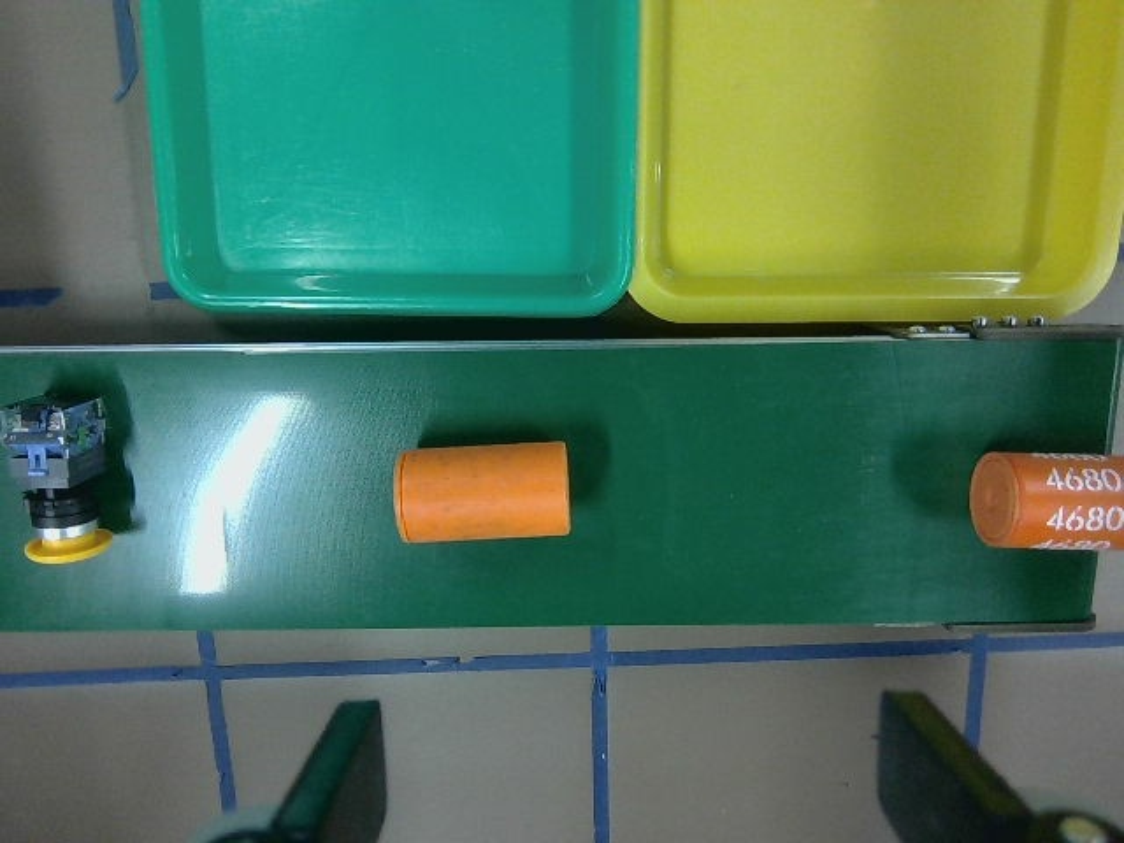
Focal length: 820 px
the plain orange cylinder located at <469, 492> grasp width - 1.7 inches.
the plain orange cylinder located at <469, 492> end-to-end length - 3.2 inches.
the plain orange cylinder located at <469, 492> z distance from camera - 15.2 inches.
